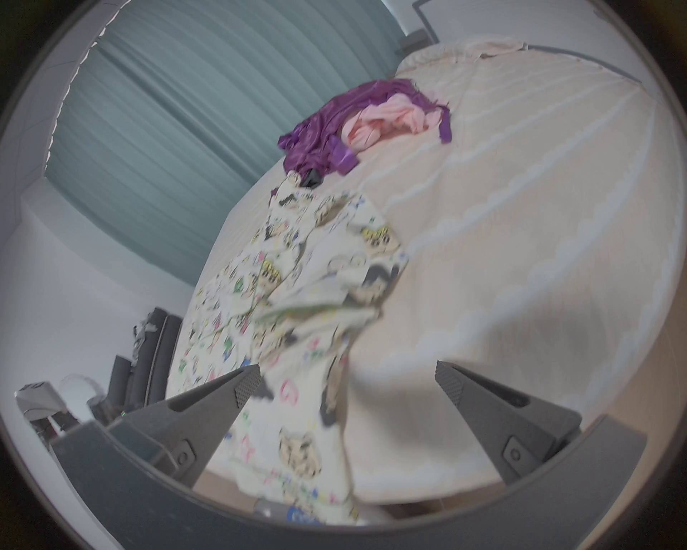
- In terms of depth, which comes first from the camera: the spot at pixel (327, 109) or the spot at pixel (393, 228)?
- the spot at pixel (393, 228)
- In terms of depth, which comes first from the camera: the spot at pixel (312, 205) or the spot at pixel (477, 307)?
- the spot at pixel (477, 307)
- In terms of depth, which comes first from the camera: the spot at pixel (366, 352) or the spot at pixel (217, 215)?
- the spot at pixel (366, 352)
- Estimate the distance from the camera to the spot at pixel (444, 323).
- around 10.9 cm
